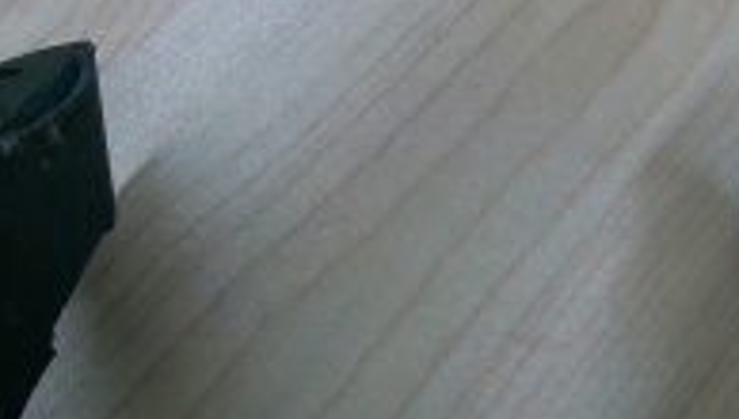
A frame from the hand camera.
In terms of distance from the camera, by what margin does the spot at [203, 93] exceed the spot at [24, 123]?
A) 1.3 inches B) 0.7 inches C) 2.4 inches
A
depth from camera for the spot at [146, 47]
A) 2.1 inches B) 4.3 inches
B
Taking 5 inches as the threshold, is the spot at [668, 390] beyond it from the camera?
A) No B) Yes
A
